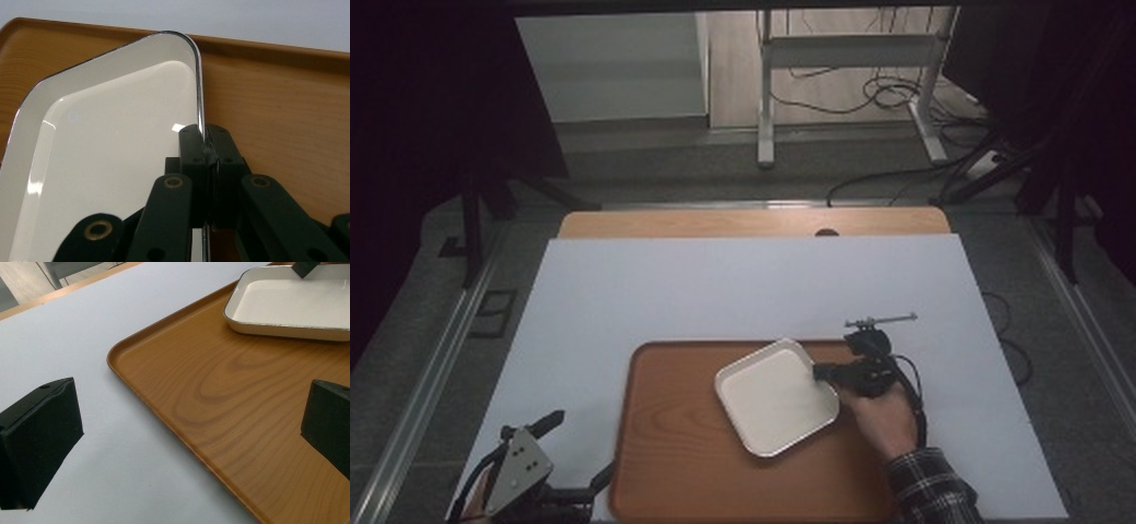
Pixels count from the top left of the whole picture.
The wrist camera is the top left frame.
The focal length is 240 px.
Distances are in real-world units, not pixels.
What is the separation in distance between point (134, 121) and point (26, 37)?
0.643ft

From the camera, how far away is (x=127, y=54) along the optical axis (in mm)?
147

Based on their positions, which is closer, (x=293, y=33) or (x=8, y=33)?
(x=293, y=33)

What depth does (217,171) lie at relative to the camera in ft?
0.24

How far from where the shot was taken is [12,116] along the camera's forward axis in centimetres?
22.1

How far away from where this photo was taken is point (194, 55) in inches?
4.56

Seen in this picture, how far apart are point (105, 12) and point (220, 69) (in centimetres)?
13.2

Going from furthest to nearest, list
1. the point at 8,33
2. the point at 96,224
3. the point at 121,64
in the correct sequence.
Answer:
the point at 8,33
the point at 121,64
the point at 96,224

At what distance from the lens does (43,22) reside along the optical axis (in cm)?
22.7

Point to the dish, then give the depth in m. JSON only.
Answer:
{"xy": [103, 164], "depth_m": 0.144}

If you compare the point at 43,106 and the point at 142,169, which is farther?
the point at 43,106

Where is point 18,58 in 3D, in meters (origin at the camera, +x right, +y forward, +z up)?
(-0.162, 0.249, 0.075)

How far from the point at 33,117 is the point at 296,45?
0.18 metres

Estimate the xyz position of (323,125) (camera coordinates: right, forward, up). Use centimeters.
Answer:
(6.4, 10.1, 0.2)

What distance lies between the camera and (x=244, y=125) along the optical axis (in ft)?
0.39

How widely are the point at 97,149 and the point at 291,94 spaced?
11.6 centimetres

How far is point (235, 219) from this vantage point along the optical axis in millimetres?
75

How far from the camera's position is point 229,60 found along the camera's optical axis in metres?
0.13
